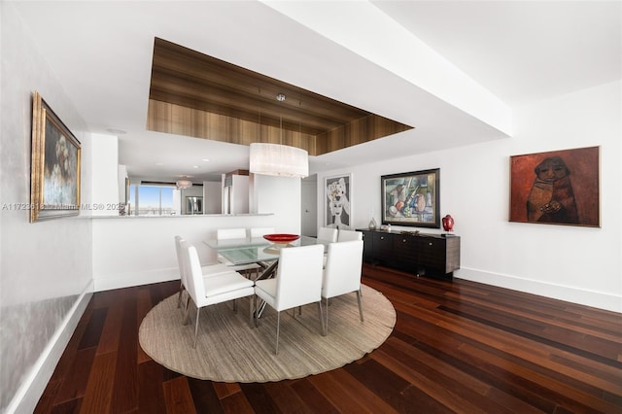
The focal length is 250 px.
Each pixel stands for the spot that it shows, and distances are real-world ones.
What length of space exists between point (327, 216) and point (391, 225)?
84.4 inches

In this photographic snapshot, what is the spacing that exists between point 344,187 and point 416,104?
13.3ft

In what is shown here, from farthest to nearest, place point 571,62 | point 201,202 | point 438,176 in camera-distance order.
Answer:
point 201,202 > point 438,176 > point 571,62

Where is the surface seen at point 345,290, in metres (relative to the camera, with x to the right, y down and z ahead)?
(0.36, 0.87, 2.61)

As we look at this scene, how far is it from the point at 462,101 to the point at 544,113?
1666 mm

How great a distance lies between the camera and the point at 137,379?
1731mm

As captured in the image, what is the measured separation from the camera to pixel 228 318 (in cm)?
269

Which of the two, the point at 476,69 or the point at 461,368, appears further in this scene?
the point at 476,69

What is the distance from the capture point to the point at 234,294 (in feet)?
7.68

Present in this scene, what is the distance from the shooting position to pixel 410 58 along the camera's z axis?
2.02 metres

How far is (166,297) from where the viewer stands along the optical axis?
3229mm

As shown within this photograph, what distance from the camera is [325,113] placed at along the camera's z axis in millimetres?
3785

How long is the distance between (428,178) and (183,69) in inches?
161

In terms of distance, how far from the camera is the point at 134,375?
1.77m

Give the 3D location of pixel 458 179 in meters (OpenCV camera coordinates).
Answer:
(2.49, -0.47, 4.22)

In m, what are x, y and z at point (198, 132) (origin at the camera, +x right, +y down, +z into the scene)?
(-1.64, -1.09, 3.66)

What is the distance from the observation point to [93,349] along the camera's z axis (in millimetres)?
2072

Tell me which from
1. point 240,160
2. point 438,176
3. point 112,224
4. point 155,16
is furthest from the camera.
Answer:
point 240,160

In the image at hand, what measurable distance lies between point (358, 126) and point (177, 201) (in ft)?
28.2

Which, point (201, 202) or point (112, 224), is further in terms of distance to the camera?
point (201, 202)

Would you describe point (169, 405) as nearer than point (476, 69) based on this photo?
Yes

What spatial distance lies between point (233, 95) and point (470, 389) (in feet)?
11.9

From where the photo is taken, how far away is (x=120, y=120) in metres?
2.93
